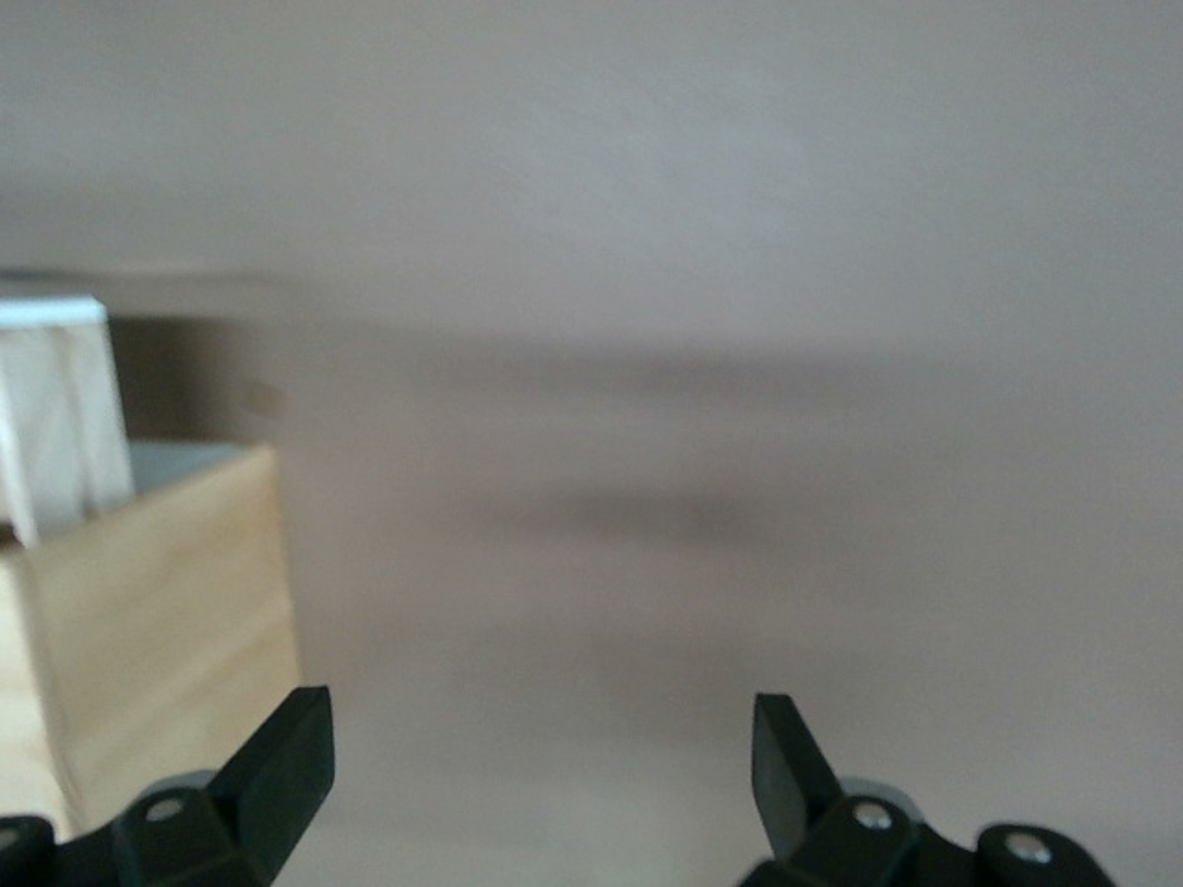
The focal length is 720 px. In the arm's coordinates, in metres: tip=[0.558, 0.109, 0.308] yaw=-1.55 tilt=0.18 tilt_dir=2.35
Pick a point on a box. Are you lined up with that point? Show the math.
Box: at (139, 610)
Spot straight below the gripper: (635, 427)
Gap right in the image ≈ -0.256 m
Gap up in the image ≈ -0.074 m
Image right, in the arm's axes = (cos(yaw), sin(yaw)) = (cos(-1.55), sin(-1.55)) = (0.021, -1.000)
Image up, in the arm's axes = (-sin(yaw), cos(yaw)) = (1.000, 0.021)
Move = gap right · image right + gap up · image up = -0.256 · (0.021, -1.000) + (-0.074) · (1.000, 0.021) = (-0.079, 0.254) m
Goal = tip + move = (0.558, 0.109) + (-0.079, 0.254) = (0.479, 0.363) m
Distance to move = √((-0.079)² + 0.254²) = 0.266 m
Lined up (within 0.02 m)? 0.266 ≥ 0.02, so no
